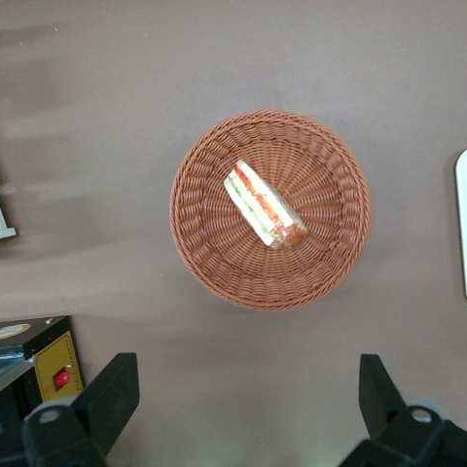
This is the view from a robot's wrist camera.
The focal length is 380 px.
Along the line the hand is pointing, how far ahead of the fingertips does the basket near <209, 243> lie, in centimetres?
About 44 cm, forward only.

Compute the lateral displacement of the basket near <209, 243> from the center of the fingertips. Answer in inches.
My estimate is 4 in to the left.

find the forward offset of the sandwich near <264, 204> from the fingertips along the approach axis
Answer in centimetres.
35 cm more.

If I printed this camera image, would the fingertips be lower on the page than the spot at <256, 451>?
No.

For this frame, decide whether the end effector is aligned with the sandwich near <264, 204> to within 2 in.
Yes

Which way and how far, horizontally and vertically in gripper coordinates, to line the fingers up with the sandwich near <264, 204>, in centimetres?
Shift 1 cm to the left and 4 cm up.

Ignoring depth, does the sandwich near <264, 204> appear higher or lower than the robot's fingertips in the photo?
The sandwich near <264, 204> is higher in the photo.

